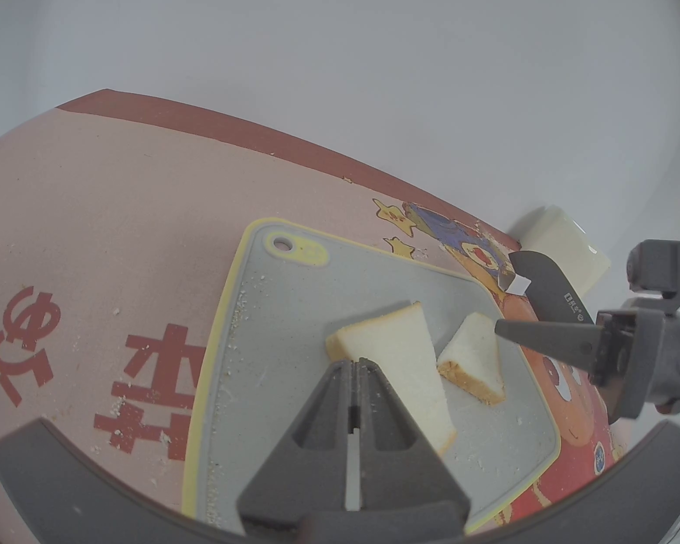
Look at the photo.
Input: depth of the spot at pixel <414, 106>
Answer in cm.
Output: 29.8 cm
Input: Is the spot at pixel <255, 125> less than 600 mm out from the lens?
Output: Yes
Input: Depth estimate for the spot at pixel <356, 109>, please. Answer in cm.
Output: 29.6 cm
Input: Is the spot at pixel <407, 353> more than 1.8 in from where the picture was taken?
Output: Yes
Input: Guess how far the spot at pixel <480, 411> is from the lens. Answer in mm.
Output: 119 mm
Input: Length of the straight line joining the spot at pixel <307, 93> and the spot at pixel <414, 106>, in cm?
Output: 17.1 cm
